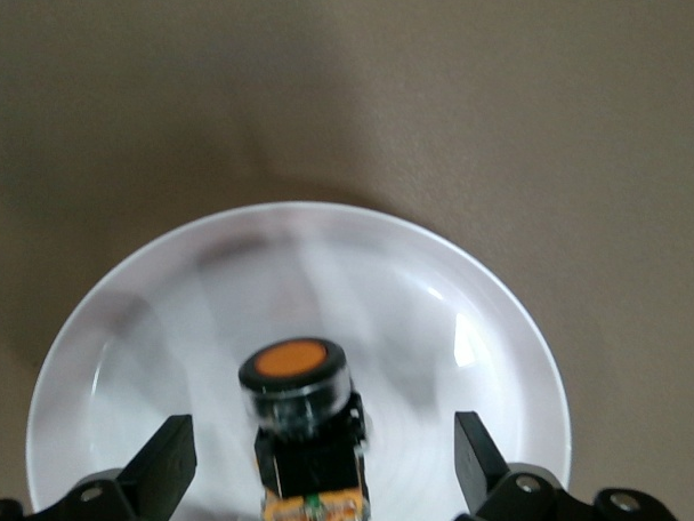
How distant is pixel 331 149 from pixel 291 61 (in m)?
0.031

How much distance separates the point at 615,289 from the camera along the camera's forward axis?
0.162 meters

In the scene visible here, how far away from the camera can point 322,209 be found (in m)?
0.138

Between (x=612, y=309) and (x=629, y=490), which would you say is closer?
(x=629, y=490)

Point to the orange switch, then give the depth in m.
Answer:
(300, 413), 0.128 m

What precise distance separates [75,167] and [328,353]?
0.104 m

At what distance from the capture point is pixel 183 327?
0.152 metres

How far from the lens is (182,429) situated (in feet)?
0.461

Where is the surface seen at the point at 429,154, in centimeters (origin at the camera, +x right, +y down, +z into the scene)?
(2.8, -3.6, 15.1)

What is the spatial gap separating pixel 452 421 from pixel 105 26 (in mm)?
178

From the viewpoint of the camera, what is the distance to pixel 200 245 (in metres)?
0.141

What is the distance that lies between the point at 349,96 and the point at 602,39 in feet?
0.286

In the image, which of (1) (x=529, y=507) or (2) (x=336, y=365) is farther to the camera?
(2) (x=336, y=365)

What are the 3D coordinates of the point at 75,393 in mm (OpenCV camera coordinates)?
(-91, 45, 149)

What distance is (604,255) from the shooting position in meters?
0.160

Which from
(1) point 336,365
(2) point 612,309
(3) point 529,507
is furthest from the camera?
(2) point 612,309

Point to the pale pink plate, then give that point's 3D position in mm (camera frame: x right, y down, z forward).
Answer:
(466, 291), at (41, 11, 150)

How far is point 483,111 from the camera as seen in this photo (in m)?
0.149

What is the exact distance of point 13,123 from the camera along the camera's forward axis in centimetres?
14.4
